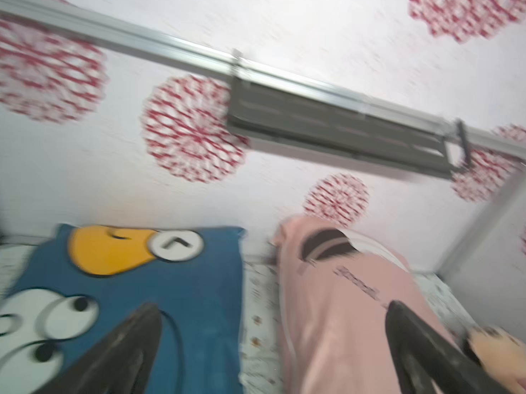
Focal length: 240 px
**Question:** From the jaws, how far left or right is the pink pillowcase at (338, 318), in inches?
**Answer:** 3.2 inches to the right

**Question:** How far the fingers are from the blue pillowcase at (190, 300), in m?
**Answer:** 0.324 metres

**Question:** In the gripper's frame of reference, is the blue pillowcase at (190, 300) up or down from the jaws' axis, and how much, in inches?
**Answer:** 9.0 inches down

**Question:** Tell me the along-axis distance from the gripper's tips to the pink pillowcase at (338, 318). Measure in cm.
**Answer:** 18.1 centimetres

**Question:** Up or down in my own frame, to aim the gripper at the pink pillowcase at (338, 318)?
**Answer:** down

